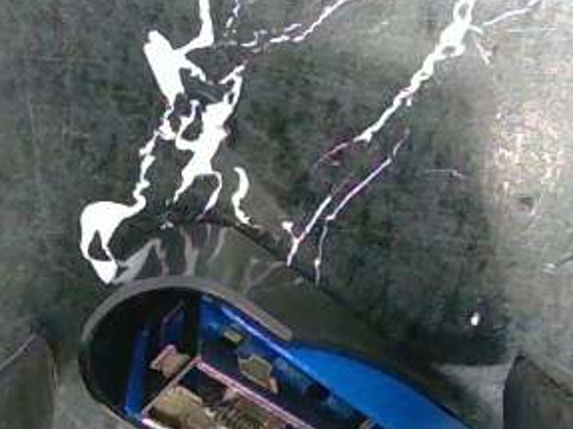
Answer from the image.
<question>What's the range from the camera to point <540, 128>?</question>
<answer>13.5 cm</answer>
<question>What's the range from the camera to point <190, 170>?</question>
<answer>13.5 cm</answer>
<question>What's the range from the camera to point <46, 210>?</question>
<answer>13.7 cm</answer>
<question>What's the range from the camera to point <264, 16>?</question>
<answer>12.5 cm</answer>
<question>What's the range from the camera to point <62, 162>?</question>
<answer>13.3 cm</answer>
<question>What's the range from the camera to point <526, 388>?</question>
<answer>13.1 cm</answer>
